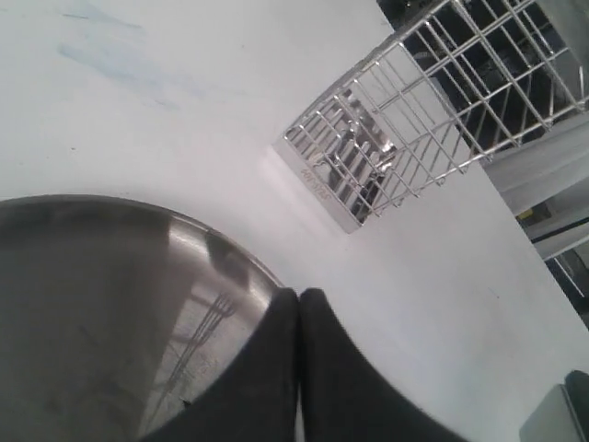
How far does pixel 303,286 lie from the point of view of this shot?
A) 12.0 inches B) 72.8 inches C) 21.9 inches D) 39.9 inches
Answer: A) 12.0 inches
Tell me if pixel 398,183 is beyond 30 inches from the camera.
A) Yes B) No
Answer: B) No
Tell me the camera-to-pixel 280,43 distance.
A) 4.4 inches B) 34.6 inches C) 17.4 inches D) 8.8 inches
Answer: C) 17.4 inches
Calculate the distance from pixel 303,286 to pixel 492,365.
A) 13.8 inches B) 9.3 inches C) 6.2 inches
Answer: B) 9.3 inches
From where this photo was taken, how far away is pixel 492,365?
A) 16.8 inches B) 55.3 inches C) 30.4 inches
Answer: A) 16.8 inches
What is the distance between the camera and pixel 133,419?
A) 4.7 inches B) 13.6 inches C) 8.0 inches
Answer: C) 8.0 inches
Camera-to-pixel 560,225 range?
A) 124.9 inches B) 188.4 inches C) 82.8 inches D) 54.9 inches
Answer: C) 82.8 inches
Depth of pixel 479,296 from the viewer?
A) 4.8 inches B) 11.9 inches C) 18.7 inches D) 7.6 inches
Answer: C) 18.7 inches
